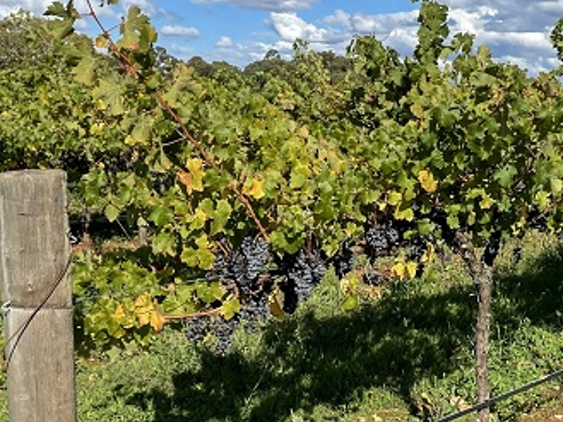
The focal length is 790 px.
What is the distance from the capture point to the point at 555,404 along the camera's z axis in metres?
6.39

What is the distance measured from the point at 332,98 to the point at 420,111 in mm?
8482

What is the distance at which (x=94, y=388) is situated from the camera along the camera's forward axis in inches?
300

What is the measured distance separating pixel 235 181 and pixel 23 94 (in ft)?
38.1

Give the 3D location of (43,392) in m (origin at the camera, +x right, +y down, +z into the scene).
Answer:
(-0.73, 0.56, 2.60)

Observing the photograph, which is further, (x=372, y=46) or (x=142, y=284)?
(x=372, y=46)

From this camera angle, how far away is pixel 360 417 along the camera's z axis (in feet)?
21.2

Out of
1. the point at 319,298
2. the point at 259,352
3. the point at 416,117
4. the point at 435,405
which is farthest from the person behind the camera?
the point at 319,298

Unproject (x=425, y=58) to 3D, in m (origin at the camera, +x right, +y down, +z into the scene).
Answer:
(0.98, -1.03, 5.26)

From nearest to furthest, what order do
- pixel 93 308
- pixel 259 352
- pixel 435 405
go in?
pixel 93 308 < pixel 435 405 < pixel 259 352

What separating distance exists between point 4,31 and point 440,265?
138 ft

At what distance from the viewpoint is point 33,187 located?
2497 mm

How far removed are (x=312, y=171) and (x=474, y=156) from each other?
41.0 inches

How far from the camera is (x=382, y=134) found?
4762 millimetres

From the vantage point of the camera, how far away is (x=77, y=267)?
435cm

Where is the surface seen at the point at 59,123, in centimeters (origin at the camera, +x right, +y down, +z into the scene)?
(-355, -143, 1327)

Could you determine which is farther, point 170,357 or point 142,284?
point 170,357

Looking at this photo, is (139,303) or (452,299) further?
(452,299)

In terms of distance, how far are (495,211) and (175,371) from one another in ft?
13.1

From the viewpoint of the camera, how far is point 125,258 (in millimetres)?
4470

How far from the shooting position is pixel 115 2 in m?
3.35

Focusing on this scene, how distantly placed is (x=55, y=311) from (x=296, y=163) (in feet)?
6.32

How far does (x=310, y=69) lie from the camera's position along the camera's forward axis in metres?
13.5
